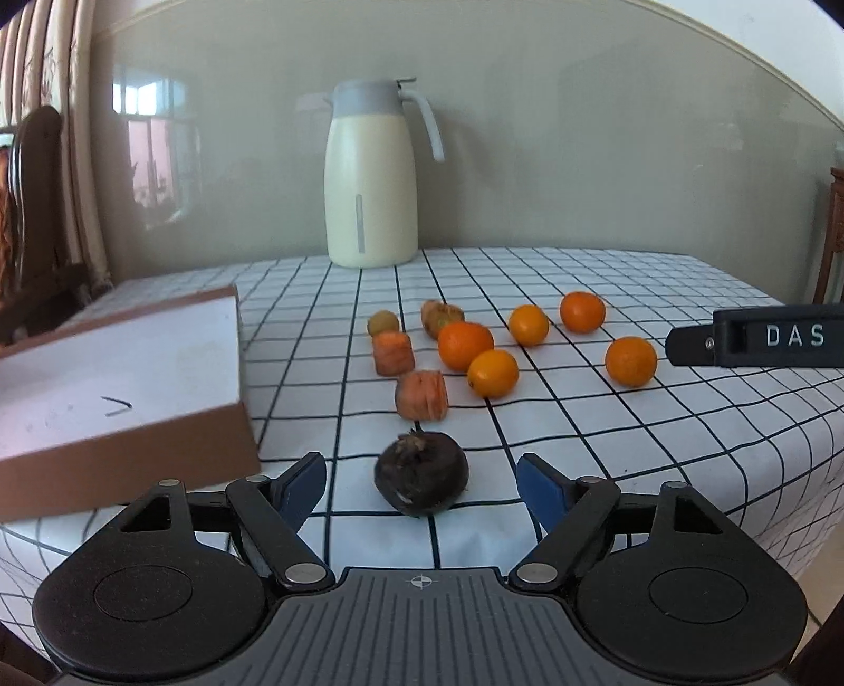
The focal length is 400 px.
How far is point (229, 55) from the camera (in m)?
0.46
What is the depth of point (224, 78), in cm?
48.1
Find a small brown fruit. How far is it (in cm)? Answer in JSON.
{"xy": [383, 322], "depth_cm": 32.4}
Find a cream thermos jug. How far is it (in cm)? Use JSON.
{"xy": [371, 180], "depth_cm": 47.8}
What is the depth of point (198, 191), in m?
0.57
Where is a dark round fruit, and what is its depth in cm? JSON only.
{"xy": [421, 479], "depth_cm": 16.4}
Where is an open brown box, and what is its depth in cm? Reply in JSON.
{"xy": [122, 370], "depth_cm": 28.8}
